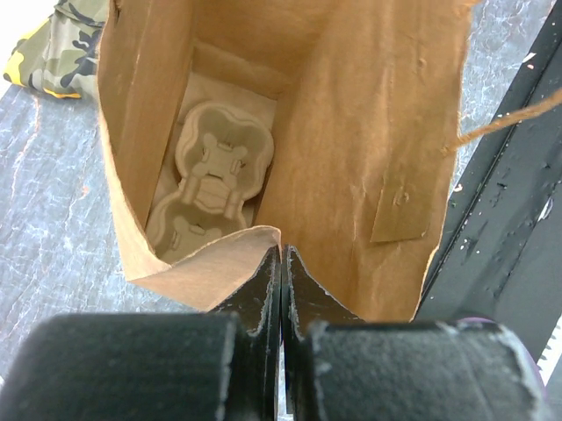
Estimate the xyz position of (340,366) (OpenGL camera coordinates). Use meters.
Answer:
(0.005, -0.014, -0.031)

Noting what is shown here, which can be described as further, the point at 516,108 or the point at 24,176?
the point at 24,176

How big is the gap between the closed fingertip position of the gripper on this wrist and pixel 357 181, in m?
0.08

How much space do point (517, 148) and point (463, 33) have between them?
284mm

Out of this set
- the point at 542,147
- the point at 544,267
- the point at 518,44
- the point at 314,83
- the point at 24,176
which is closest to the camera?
the point at 314,83

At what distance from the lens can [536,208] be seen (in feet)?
1.18

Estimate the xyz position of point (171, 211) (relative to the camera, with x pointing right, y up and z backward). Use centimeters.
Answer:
(-12.1, 0.0, -36.4)

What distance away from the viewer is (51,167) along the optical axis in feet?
1.70

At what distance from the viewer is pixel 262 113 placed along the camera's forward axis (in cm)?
42.2

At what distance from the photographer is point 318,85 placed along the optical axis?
0.959 feet

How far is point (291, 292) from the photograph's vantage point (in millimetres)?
95

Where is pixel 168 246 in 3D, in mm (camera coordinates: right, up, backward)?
(-124, -37, -361)

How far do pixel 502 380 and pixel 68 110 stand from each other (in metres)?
0.65

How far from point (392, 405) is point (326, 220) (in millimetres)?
204

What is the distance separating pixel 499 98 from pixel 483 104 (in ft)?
0.06

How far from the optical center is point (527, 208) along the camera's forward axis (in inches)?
14.24

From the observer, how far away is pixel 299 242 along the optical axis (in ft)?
0.85

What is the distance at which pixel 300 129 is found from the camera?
312 millimetres

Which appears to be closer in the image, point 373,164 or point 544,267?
point 373,164

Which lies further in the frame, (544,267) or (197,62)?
(197,62)

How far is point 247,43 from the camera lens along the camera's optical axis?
0.35 m

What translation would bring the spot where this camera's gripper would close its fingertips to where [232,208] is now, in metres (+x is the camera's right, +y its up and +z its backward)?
(-0.057, 0.022, -0.227)

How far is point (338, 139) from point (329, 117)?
0.03m

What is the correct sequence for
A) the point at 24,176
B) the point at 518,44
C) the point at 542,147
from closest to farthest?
the point at 542,147
the point at 518,44
the point at 24,176

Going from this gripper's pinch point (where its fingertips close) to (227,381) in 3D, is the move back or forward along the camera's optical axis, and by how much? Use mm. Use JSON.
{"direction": "back", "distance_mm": 115}

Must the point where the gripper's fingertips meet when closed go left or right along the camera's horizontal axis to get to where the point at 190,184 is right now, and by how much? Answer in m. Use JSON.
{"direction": "left", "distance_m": 0.102}

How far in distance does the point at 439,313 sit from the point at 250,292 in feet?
1.06
